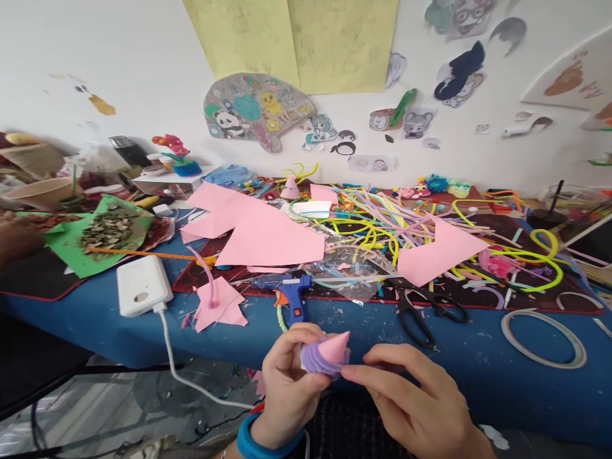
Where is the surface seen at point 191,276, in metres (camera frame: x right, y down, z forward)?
(-0.222, 0.123, 0.422)

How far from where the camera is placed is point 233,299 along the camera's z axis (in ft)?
1.167

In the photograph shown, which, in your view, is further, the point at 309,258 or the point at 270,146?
the point at 270,146

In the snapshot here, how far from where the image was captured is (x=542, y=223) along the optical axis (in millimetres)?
446

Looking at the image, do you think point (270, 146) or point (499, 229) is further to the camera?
point (270, 146)

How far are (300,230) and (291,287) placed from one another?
6.93 inches

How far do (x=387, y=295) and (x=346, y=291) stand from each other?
0.223 ft

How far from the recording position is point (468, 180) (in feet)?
1.832

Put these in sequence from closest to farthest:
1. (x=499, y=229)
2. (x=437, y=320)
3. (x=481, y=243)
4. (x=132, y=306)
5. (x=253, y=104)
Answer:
(x=437, y=320) → (x=481, y=243) → (x=132, y=306) → (x=499, y=229) → (x=253, y=104)

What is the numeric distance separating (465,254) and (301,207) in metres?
0.378

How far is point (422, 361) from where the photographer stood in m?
0.137

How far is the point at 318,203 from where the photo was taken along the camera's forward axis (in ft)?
1.779

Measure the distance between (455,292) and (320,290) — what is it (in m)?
0.223

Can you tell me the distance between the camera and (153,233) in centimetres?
56.0

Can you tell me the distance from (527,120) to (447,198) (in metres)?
0.264

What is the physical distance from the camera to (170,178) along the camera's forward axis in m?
0.720

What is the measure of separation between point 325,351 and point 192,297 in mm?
311

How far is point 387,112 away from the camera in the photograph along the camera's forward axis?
1.560 ft

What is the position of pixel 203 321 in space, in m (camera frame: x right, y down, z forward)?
(-0.162, 0.197, 0.340)

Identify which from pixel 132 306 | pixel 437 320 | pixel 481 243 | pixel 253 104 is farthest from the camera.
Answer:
pixel 253 104

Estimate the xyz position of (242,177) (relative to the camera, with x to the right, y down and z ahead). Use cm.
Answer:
(-20.0, -21.9, 68.1)

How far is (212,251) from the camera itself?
47.5 cm

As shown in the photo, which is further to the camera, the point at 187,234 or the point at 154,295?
the point at 187,234
